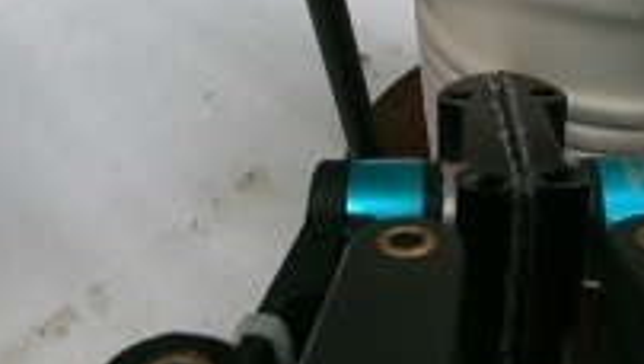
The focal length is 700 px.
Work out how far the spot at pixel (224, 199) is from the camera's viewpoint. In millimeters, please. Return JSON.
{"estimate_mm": 173}
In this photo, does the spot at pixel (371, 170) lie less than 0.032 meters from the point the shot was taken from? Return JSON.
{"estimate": false}
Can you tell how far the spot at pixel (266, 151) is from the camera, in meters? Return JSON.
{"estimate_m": 0.182}
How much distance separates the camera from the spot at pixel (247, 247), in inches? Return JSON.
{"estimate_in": 6.3}
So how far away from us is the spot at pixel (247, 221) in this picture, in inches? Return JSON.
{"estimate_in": 6.6}
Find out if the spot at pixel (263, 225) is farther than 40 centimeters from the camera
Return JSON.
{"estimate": false}
